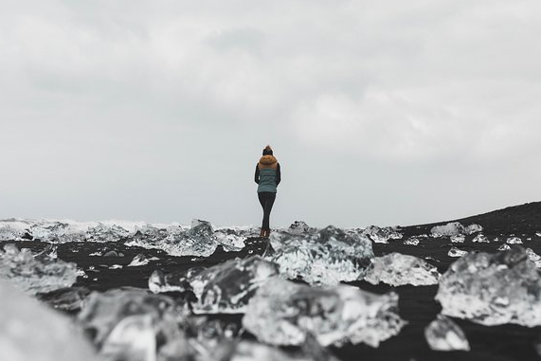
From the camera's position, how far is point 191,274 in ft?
7.37

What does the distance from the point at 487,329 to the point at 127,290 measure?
1310 mm

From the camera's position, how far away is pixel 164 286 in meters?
2.29

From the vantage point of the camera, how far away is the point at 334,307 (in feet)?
4.56

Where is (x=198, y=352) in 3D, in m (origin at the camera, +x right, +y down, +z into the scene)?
(-0.18, 0.44, 1.10)

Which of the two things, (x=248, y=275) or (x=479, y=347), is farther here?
(x=248, y=275)

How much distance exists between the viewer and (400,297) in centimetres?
215

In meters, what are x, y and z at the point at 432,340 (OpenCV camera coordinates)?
(0.51, 0.50, 1.37)

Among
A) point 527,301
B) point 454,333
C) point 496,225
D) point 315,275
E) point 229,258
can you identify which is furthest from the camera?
point 496,225

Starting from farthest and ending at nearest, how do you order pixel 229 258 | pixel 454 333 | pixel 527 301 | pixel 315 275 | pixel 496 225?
pixel 496 225
pixel 229 258
pixel 315 275
pixel 527 301
pixel 454 333

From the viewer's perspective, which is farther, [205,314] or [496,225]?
[496,225]

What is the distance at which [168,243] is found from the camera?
512 cm

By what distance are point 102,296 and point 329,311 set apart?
704 mm

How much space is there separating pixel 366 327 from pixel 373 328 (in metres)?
0.04

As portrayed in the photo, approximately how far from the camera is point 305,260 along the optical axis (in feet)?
8.92

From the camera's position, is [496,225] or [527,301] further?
[496,225]

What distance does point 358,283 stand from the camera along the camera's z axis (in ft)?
8.49

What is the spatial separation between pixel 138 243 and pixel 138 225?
13167 millimetres

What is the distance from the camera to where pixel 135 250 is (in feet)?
17.2

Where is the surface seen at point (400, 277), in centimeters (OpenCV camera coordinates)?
(75, 56, 254)

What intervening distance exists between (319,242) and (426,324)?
1.18 meters

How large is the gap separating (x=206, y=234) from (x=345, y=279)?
2506 mm

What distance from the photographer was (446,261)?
3674 mm
